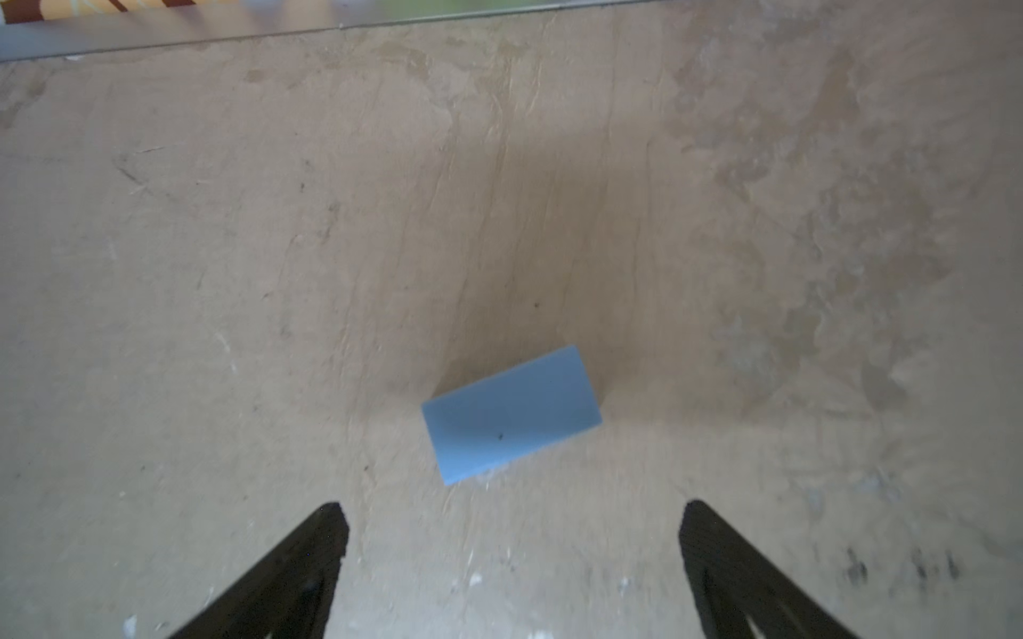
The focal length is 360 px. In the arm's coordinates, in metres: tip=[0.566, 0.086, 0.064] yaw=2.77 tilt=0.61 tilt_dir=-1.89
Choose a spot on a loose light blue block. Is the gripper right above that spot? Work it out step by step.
Loose light blue block: pixel (512, 415)
Spot straight below the gripper: (514, 475)
Offset right in the image ≈ -0.001 m
Offset up in the image ≈ 0.023 m
Image right, in the arm's axes = (cos(yaw), sin(yaw)) = (cos(2.77), sin(2.77)) = (-0.932, 0.363)
Image up, in the arm's axes = (-sin(yaw), cos(yaw)) = (-0.363, -0.932)
Move = offset right × image right + offset up × image up = -0.001 × (-0.932, 0.363) + 0.023 × (-0.363, -0.932) = (-0.007, -0.022) m
New position = tip + move = (0.566, 0.086) + (-0.007, -0.022) = (0.559, 0.064) m
Length of the move = √((-0.007)² + (-0.022)²) = 0.023 m
Lined up (within 0.02 m)? 0.023 ≥ 0.02, so no
